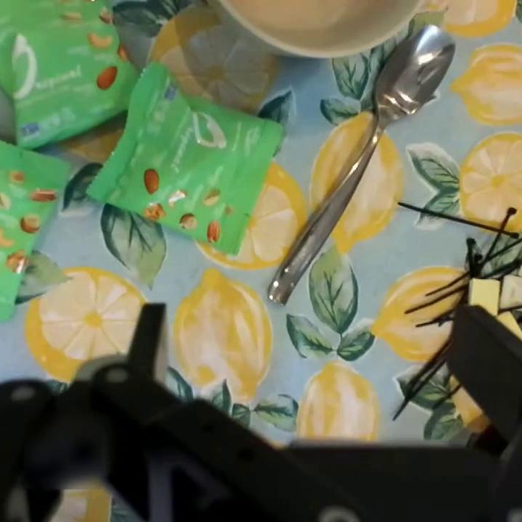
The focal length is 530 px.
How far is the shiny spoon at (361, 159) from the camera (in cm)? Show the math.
Real size ≈ 19.7 cm
Edge pixels: (277, 302), (439, 28)
Apparent size = √((439 - 277)² + (302 - 28)²) = 318 px
Depth = focal length × real size / apparent size = 530 × 19.7 / 318 = 32.8 cm
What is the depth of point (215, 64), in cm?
33.0
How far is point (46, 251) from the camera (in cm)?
32.2
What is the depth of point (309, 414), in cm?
36.9
